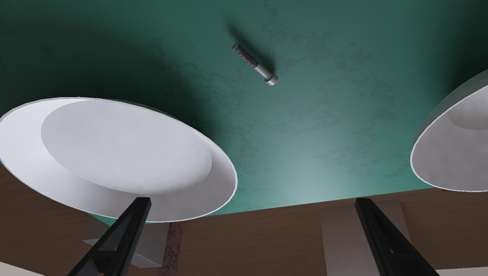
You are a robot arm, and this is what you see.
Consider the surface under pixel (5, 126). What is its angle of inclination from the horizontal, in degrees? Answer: about 44 degrees
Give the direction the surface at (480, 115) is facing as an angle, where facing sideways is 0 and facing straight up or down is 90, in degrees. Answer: about 90 degrees
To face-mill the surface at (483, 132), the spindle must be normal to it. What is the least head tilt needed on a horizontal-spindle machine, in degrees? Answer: about 58 degrees
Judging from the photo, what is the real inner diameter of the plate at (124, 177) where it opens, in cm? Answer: about 22.8cm
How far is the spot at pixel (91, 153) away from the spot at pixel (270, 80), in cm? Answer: about 21.5cm
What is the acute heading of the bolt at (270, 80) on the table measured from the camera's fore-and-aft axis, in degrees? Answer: about 44 degrees
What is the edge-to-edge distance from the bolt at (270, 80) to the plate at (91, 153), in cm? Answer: about 6.7cm
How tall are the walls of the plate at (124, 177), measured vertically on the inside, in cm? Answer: about 2.5cm
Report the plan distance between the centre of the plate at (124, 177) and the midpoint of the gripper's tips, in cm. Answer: about 20.8cm
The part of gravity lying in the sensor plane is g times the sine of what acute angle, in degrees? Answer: about 52 degrees
